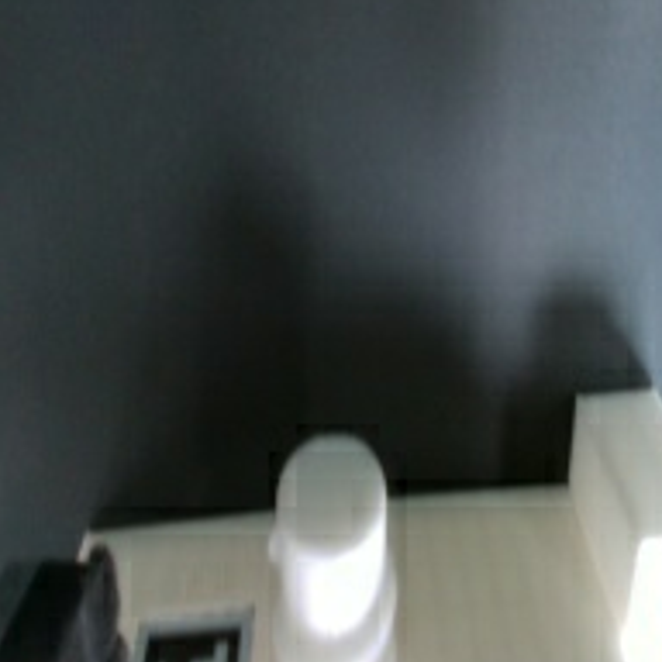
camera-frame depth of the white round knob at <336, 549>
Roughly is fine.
roughly 9 cm
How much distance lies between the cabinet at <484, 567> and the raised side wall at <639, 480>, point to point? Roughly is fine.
roughly 3 cm
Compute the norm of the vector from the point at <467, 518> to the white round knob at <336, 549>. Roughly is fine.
roughly 5 cm
